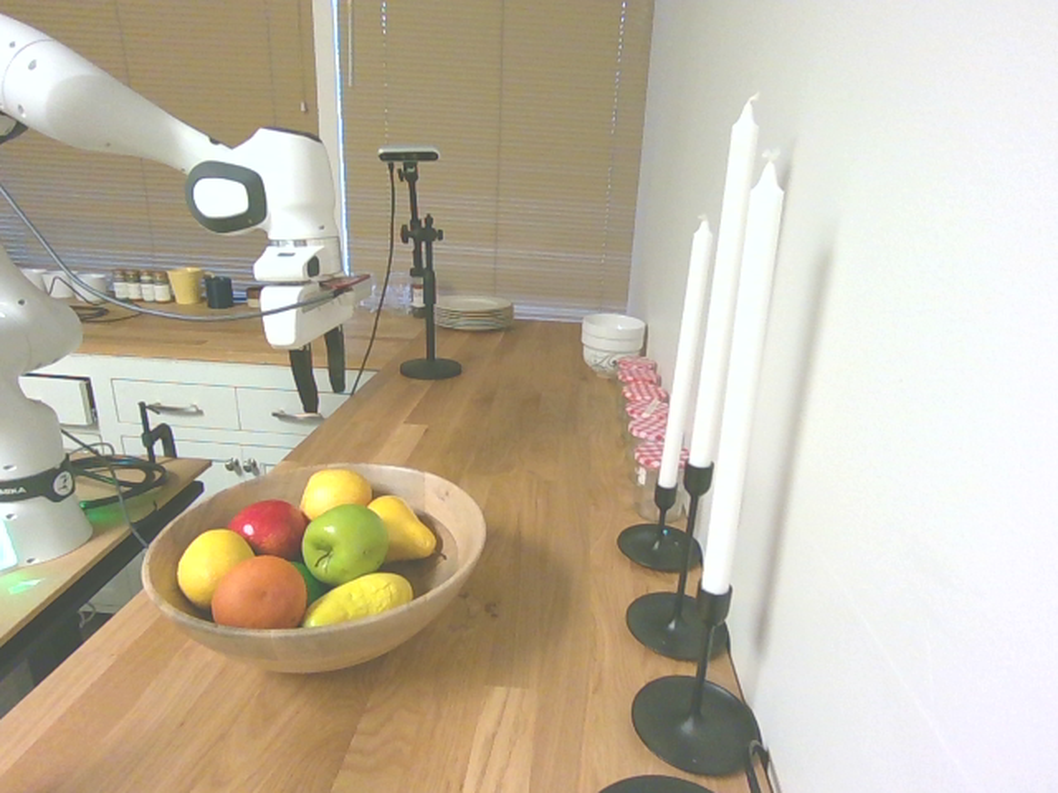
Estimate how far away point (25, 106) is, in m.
0.76
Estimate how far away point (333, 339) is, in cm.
90.7
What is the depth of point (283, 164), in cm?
75.9
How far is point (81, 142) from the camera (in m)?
0.80
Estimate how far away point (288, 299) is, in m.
0.75
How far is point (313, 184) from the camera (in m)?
0.77
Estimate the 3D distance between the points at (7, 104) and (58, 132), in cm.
6.0
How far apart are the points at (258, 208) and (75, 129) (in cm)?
24.8
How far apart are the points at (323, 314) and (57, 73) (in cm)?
39.9
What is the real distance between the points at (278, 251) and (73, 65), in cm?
31.8
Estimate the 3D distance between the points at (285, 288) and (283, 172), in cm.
13.6
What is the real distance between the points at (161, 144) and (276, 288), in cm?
30.5
